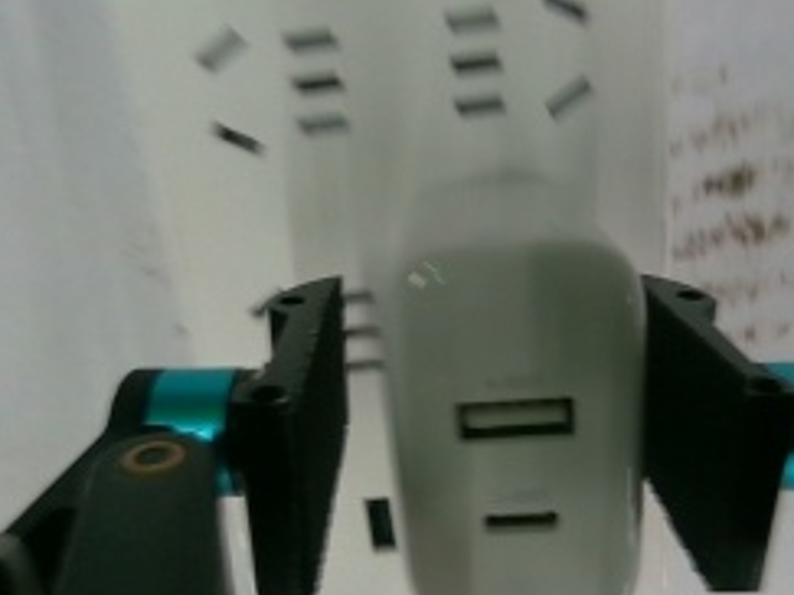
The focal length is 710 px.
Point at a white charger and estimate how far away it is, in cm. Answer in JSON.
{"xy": [508, 295], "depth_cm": 8.7}
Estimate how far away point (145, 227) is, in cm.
15.0
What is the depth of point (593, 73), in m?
0.111
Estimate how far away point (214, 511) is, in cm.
6.4
